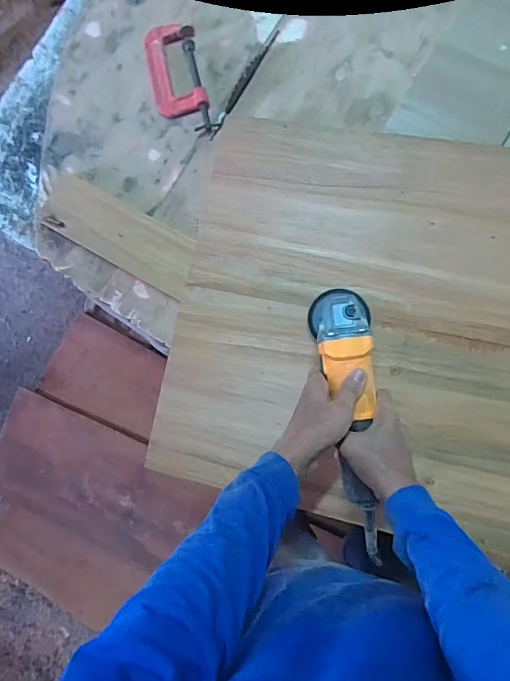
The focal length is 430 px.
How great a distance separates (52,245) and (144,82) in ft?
1.091

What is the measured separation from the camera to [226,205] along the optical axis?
0.677 m

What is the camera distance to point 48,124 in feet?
2.559

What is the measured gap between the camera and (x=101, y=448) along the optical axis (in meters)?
1.466

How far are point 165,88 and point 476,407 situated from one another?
726 mm

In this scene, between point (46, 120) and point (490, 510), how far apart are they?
3.177ft

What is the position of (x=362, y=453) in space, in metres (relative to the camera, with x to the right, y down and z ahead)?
(0.120, 0.127, 0.478)

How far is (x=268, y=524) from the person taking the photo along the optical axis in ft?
1.308

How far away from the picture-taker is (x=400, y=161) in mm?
645

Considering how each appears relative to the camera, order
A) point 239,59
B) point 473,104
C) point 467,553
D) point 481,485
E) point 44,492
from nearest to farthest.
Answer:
point 467,553 → point 481,485 → point 473,104 → point 239,59 → point 44,492

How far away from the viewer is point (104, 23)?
0.778 metres

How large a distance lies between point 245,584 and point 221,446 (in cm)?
28.8

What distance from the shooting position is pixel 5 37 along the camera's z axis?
1.732 m

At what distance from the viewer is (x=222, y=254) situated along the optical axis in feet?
2.186

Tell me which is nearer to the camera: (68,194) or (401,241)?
(401,241)

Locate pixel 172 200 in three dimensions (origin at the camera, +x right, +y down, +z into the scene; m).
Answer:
(-0.141, -0.238, 0.729)

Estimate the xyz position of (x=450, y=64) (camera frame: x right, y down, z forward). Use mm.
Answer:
(310, -438, 677)

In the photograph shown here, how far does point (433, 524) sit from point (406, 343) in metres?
0.272

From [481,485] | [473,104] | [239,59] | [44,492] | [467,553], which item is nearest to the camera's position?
[467,553]

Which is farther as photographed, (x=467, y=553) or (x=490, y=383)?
(x=490, y=383)

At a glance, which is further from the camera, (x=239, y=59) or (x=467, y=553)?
(x=239, y=59)

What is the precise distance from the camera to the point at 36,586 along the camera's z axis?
1547 mm

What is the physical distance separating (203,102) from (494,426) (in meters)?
0.683
